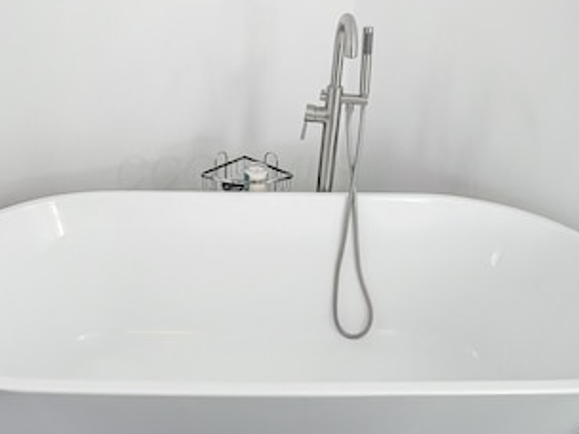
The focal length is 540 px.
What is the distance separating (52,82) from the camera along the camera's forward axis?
1.56 meters

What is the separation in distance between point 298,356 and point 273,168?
661 mm

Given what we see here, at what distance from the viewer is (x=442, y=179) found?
1.84 metres

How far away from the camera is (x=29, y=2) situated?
4.72 ft

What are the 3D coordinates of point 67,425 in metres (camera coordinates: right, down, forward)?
(-0.38, 0.35, 0.91)

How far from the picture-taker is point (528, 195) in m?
1.61

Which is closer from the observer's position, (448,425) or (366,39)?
(448,425)

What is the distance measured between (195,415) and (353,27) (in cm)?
101

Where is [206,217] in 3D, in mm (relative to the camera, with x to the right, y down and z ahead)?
(-249, -1, 1558)

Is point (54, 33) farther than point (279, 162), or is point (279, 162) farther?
point (279, 162)

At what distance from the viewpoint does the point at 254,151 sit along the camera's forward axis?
6.56 ft

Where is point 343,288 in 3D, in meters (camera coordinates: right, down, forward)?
(0.15, 0.21, 1.64)

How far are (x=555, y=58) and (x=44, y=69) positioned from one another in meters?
1.44

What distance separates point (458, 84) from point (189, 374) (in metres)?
1.18

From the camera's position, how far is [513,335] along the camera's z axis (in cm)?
151

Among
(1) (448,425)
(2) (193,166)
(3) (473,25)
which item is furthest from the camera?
(2) (193,166)

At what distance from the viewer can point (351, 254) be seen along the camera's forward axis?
1612 millimetres

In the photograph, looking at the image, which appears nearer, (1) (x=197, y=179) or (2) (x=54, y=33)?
(2) (x=54, y=33)

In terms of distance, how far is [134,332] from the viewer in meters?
1.58

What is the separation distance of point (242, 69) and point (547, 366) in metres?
1.25

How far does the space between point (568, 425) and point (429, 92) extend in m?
1.10

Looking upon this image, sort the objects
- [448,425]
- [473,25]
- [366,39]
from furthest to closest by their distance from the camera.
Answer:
1. [473,25]
2. [366,39]
3. [448,425]

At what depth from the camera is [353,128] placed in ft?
6.91
